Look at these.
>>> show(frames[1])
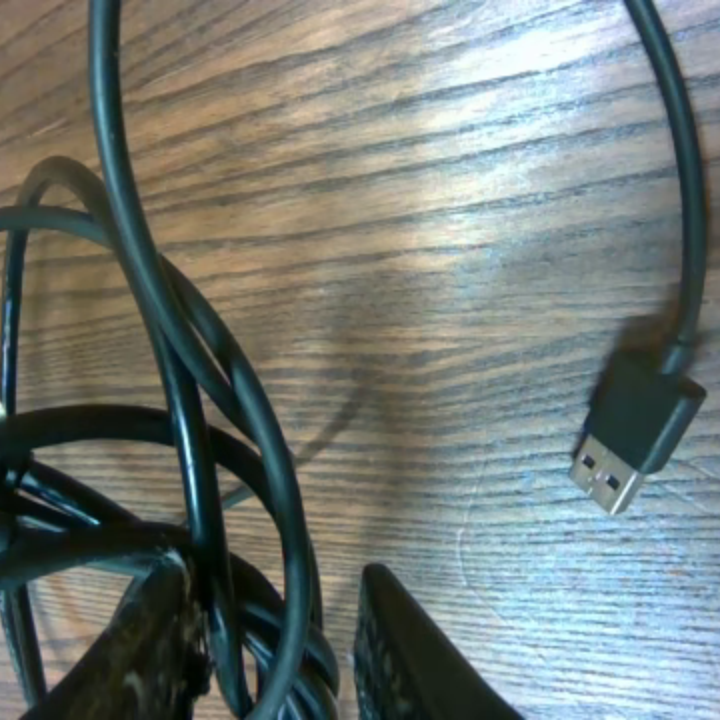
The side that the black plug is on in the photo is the right.
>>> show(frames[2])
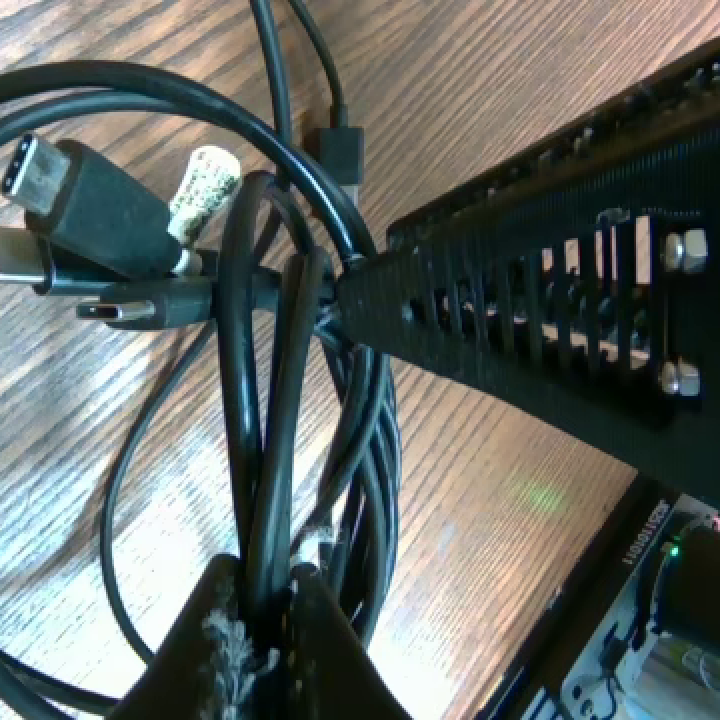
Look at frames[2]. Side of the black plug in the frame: left.
